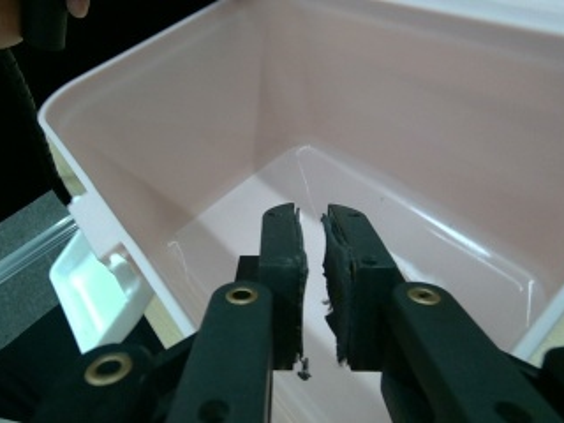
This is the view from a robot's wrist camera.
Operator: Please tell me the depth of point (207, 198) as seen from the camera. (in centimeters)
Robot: 28.4 cm
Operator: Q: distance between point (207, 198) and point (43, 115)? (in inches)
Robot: 4.9 in
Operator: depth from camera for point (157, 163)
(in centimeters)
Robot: 24.2 cm
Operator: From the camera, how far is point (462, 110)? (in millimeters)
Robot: 177 mm
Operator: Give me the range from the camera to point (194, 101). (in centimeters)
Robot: 23.9 cm
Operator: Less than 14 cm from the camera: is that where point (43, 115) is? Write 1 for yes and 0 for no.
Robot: 0
